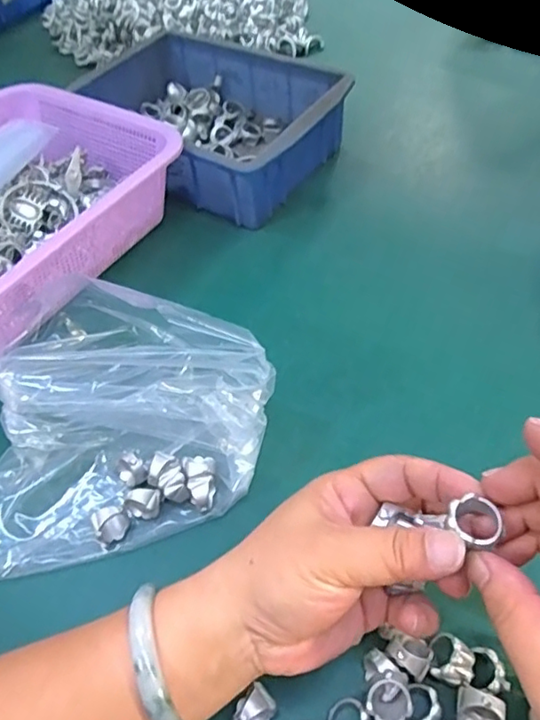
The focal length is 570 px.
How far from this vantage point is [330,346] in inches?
16.83

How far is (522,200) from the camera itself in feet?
1.66

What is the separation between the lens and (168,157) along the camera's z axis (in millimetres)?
458

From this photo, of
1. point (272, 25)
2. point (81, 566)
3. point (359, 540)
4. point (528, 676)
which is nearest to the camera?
point (528, 676)

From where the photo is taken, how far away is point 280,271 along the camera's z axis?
48.1 cm

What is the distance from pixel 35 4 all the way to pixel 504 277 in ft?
2.69

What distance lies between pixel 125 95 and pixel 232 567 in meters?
0.53

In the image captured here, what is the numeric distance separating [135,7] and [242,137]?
0.31 metres

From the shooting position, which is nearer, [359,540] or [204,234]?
[359,540]

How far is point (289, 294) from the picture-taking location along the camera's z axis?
1.514 ft

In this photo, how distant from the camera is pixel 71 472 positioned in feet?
1.19

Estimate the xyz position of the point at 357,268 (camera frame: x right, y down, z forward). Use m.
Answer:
(0.074, -0.077, 0.477)

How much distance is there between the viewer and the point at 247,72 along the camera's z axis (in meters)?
0.60

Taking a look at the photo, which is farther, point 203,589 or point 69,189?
point 69,189

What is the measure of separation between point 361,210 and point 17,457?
35.5 cm

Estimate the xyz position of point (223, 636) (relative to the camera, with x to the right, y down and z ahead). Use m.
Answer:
(-0.019, 0.115, 0.235)

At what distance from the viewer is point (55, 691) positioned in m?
0.23

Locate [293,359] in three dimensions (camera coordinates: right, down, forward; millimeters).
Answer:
(17, 0, 420)

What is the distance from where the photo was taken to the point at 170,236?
0.52m

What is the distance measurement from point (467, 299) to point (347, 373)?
0.389ft

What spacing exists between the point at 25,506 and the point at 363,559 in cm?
22.6

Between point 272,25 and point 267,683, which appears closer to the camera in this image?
point 267,683

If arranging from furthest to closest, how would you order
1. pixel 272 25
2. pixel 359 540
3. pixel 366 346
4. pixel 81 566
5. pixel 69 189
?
pixel 272 25
pixel 69 189
pixel 366 346
pixel 81 566
pixel 359 540
